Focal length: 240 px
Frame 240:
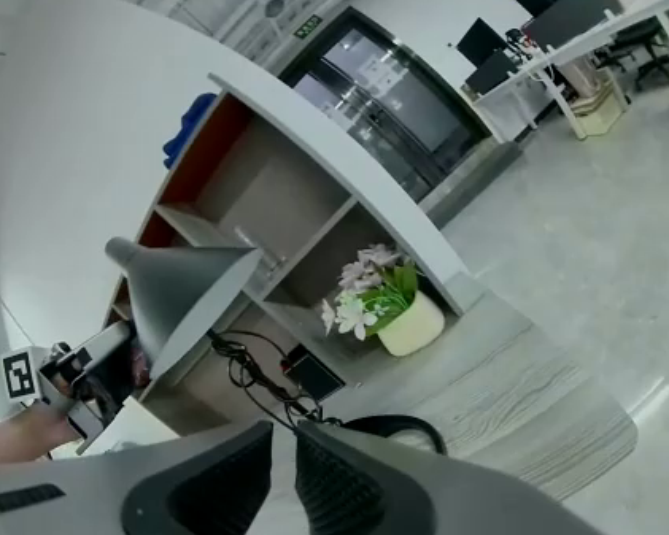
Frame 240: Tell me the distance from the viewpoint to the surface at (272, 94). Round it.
Estimated at 42 cm.
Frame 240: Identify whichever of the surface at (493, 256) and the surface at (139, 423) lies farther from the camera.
It would be the surface at (493, 256).
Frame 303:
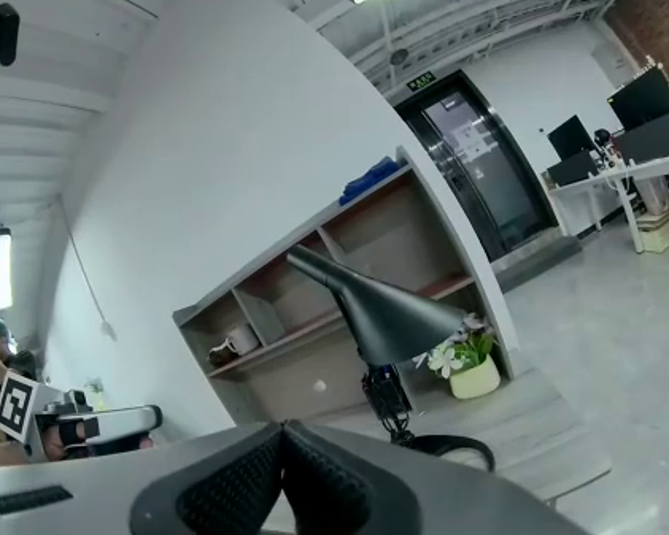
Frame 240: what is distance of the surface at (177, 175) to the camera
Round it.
I'd estimate 38 cm.
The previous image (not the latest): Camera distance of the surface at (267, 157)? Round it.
Somewhere near 48 cm.
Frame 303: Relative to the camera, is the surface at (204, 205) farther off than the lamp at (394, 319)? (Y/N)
Y
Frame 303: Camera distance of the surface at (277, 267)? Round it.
Depth: 73 cm.
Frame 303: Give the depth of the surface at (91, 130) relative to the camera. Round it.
Maybe 102 cm.
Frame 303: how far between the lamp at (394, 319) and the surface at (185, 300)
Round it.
95 cm
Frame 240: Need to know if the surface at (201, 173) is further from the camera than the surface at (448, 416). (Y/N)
Y
